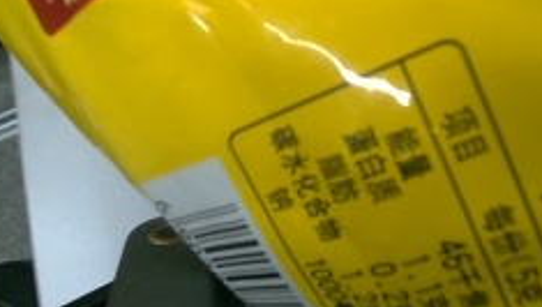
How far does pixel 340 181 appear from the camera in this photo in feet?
0.168

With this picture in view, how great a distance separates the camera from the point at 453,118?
45 millimetres

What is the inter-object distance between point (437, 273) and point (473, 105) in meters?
0.019

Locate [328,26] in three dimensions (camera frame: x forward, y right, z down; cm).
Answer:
(4.6, 0.6, -1.2)

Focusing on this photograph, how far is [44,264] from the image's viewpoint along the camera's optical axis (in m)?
0.199

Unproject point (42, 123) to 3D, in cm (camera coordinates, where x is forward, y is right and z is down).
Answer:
(24.5, -10.3, -1.4)

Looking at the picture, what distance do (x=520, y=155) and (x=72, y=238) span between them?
18.8 cm

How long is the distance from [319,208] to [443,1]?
0.025m

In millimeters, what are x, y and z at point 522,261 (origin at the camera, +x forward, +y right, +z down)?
(48, 25, 11)

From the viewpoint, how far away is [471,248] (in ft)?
0.161

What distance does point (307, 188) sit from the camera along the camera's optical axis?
0.174 ft

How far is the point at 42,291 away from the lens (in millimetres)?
193

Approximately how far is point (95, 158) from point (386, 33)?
197 mm

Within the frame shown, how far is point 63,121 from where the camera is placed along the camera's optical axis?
0.794 feet

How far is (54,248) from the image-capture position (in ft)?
0.665

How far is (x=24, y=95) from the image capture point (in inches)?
10.18
